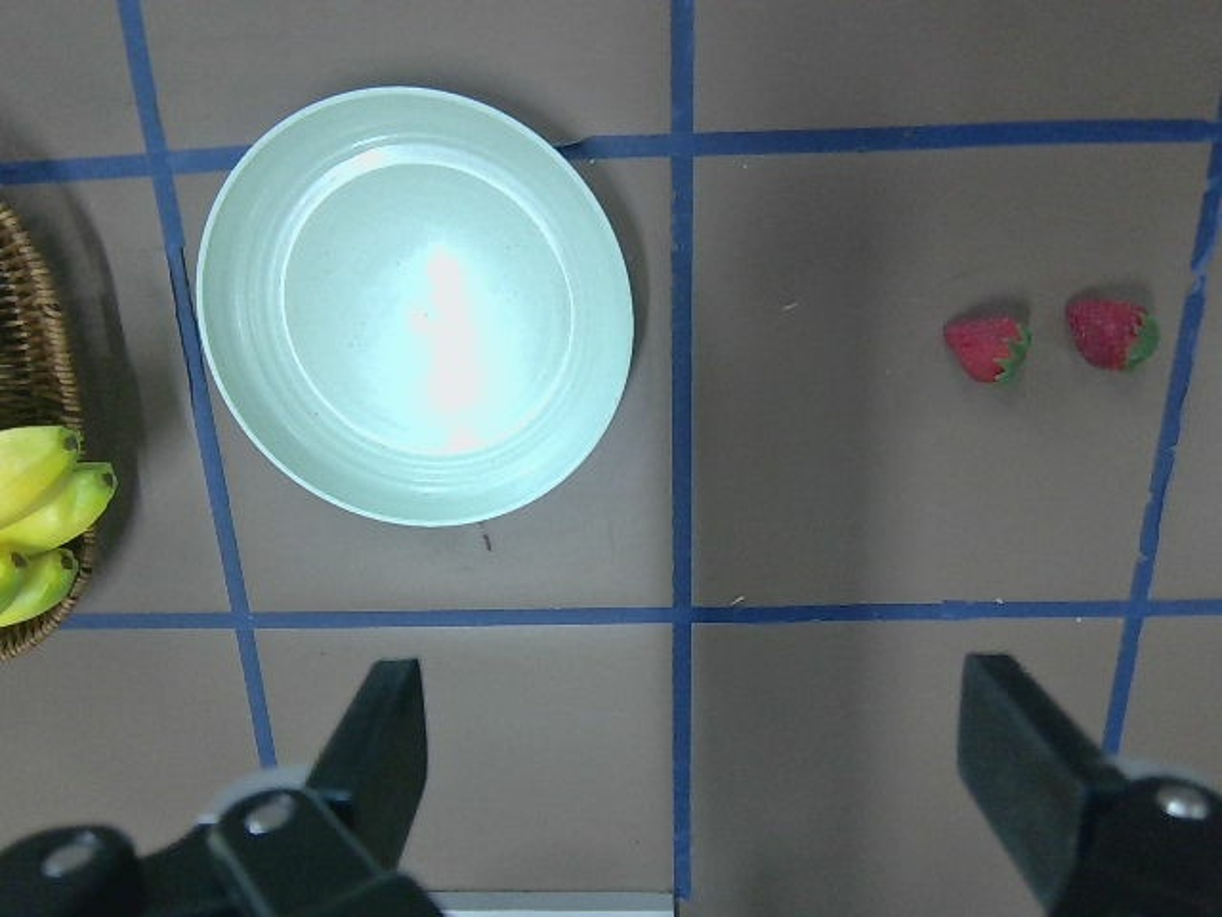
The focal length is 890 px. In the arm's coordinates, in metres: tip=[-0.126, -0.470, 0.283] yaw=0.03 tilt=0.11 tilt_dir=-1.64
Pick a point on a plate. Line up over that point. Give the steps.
Plate: pixel (413, 300)
Where the gripper would land: (669, 352)
Error right in the image ≈ -0.119 m
Error up in the image ≈ 0.028 m
Image right, in the arm's axes = (cos(yaw), sin(yaw)) = (cos(0.03), sin(0.03)) = (1.000, 0.030)
Image up, in the arm's axes = (-sin(yaw), cos(yaw)) = (-0.030, 1.000)
Move = error right × image right + error up × image up = -0.119 × (1.000, 0.030) + 0.028 × (-0.030, 1.000) = (-0.120, 0.024) m
New position = tip + move = (-0.126, -0.470) + (-0.120, 0.024) = (-0.246, -0.446) m
Length of the move = √((-0.120)² + 0.024²) = 0.122 m
Lined up to begin with (within 0.02 m)? 0.122 ≥ 0.02, so no
